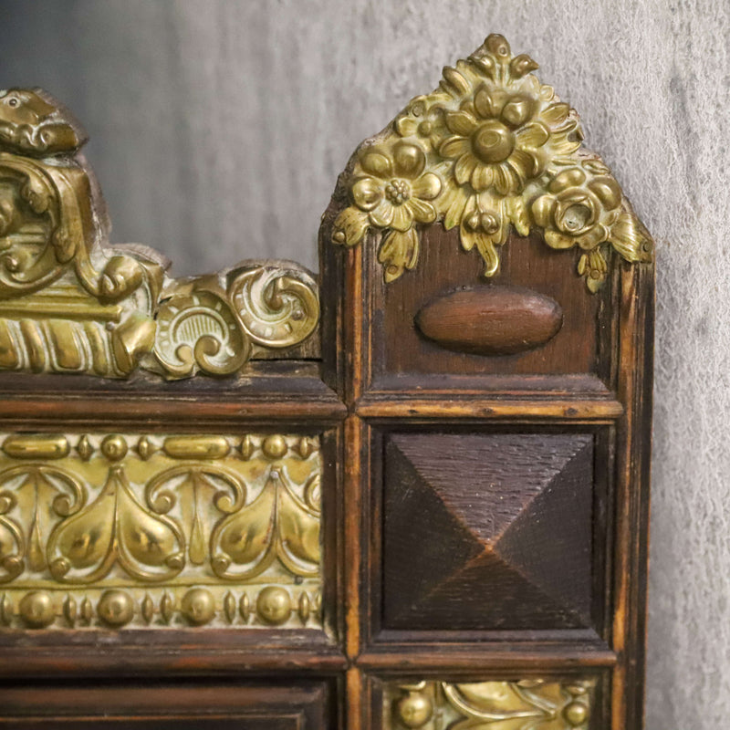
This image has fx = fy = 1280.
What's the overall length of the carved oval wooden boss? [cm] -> 5.2
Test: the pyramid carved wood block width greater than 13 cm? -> No.
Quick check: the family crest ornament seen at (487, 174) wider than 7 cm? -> Yes.
